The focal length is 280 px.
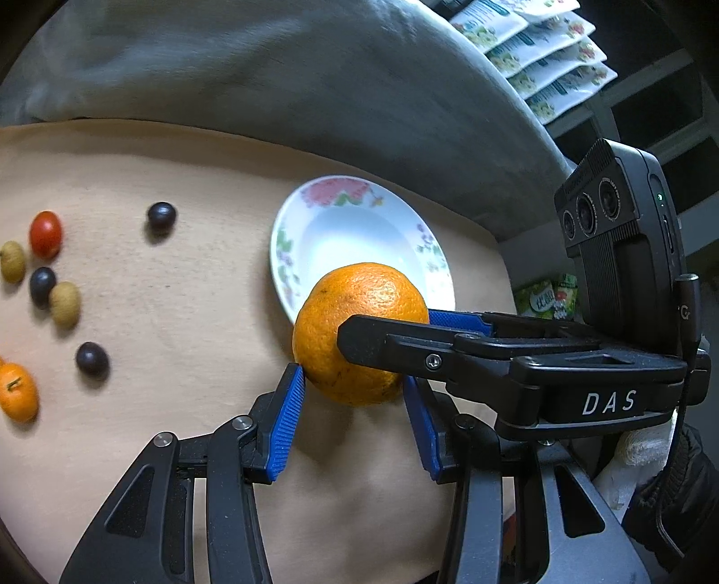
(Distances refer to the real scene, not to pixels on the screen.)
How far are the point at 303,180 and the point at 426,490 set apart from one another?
0.29 metres

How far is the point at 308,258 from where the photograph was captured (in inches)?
7.46

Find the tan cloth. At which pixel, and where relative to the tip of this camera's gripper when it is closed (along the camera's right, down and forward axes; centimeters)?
(179, 426), offset (-9.9, 4.0, -1.1)

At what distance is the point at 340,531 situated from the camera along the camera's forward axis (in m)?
0.14

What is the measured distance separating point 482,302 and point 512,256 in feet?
0.60

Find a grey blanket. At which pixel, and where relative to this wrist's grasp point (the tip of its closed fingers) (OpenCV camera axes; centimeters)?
(314, 80), offset (-2.6, -17.9, 1.1)

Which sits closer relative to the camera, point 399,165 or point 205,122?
point 205,122

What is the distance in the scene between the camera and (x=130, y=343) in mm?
118

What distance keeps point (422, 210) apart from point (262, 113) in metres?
0.18

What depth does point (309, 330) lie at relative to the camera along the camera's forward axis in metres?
0.11

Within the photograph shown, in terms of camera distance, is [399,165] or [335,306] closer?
[335,306]

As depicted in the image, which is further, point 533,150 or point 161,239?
point 533,150

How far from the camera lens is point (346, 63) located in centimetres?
13.1

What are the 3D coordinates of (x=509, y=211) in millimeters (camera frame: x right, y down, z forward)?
(200, -108, 301)

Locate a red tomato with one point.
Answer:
[45,234]

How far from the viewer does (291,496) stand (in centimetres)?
13.9

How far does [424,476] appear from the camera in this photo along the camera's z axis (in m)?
0.20

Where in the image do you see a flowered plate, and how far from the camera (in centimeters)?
[314,211], 19.3 centimeters

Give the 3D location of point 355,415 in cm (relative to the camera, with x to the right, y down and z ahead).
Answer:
(0.1, 8.6, 18.4)

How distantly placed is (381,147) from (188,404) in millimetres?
239

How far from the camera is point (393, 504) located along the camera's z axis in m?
0.17
